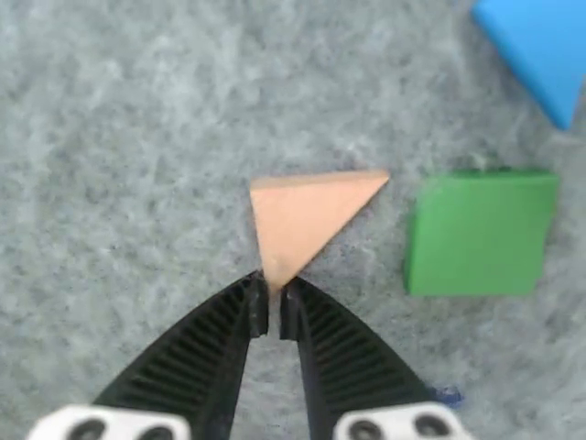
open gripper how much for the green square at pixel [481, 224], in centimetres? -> Somewhere near 3.6cm.
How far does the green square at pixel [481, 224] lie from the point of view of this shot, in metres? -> It's 0.109m away.
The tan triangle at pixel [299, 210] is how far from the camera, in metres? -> Its depth is about 0.106m.
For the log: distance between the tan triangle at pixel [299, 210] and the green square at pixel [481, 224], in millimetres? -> ~48mm
